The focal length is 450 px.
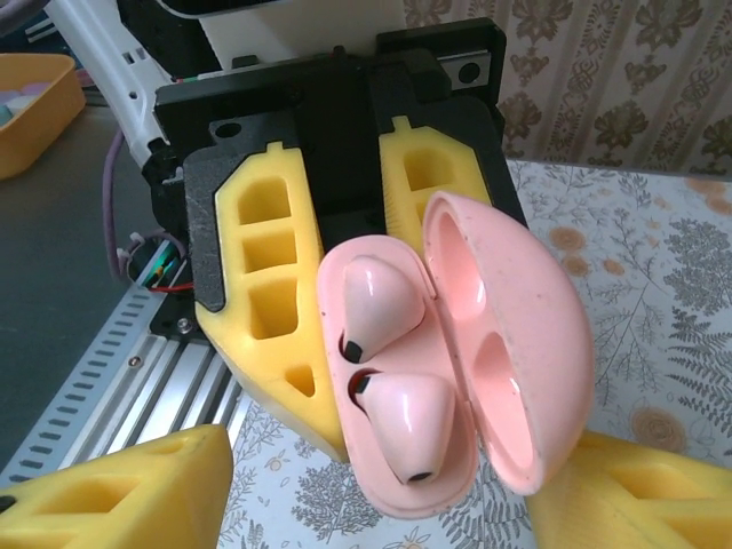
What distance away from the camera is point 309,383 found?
3.27 inches

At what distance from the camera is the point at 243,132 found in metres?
0.101

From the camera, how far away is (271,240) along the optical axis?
9.1 centimetres

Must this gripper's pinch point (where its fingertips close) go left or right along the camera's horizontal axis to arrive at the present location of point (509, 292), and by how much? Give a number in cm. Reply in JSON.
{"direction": "right", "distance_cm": 1.8}

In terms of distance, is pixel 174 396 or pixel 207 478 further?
pixel 174 396

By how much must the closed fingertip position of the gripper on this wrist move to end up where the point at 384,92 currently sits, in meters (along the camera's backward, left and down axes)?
(-0.010, -0.002, -0.078)

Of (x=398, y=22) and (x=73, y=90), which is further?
(x=73, y=90)

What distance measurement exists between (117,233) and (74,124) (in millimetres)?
289

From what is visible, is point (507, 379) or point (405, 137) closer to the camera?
point (507, 379)

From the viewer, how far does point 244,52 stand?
0.385 feet

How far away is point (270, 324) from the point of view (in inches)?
3.56

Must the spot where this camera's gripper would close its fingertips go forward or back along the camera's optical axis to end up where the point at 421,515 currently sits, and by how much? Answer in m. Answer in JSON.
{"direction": "back", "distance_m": 0.027}

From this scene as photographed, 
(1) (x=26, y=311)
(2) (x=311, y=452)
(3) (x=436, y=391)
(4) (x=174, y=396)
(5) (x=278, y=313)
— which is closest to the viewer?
(3) (x=436, y=391)

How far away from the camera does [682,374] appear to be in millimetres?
375

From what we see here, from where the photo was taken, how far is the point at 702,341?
1.300ft

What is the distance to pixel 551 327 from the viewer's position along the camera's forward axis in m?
0.060

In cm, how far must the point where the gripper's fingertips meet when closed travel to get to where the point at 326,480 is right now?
25.9

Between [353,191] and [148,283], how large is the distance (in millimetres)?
377

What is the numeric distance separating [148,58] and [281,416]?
33.9cm

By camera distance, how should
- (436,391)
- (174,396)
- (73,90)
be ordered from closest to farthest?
(436,391) → (174,396) → (73,90)

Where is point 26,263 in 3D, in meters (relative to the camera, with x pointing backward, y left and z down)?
(-0.474, 0.368, -0.011)

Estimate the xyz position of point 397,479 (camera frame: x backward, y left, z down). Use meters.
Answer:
(-0.066, -0.004, 0.030)

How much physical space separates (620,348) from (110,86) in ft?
1.536

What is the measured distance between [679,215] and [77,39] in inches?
24.05

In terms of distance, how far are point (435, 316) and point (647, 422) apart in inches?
14.14

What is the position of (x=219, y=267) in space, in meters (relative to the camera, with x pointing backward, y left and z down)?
(-0.088, 0.030, -0.001)

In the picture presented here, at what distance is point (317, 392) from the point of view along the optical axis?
80 millimetres
